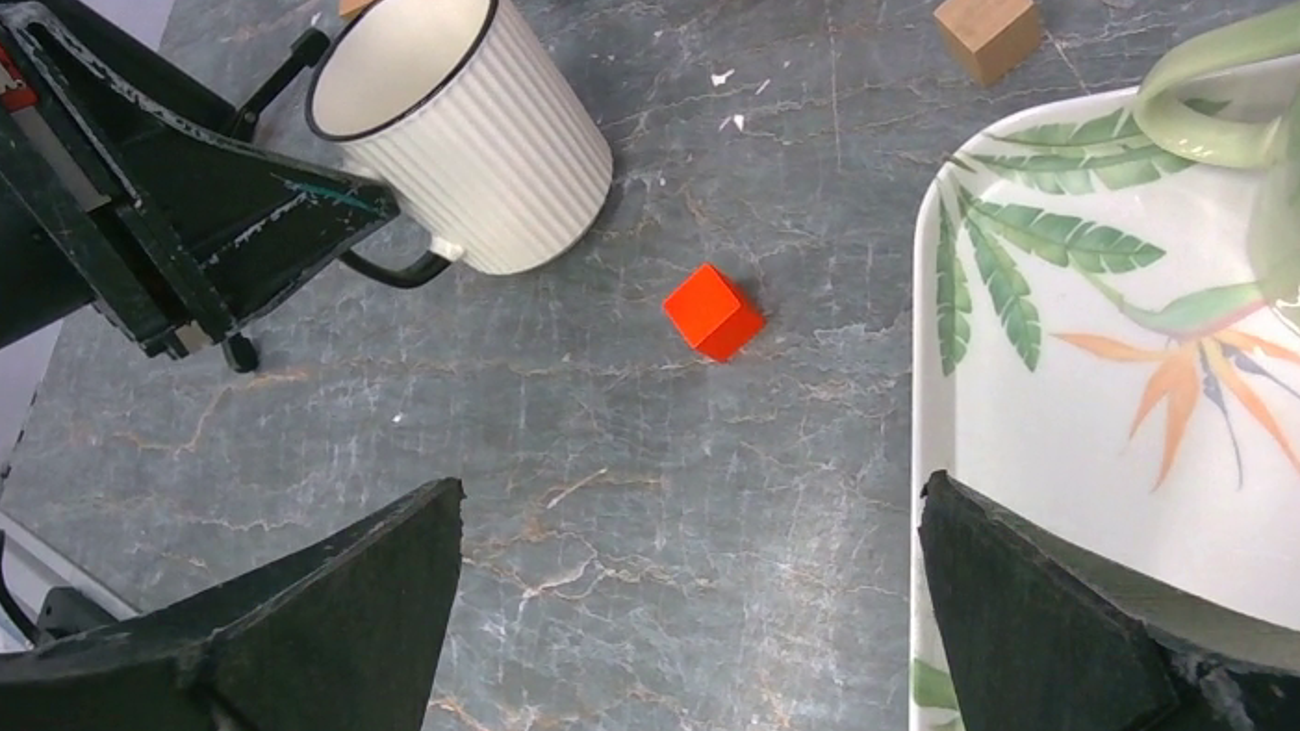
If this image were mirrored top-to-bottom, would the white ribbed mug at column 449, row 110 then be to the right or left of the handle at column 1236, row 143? left
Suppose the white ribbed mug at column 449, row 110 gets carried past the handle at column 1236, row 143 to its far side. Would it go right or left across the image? right
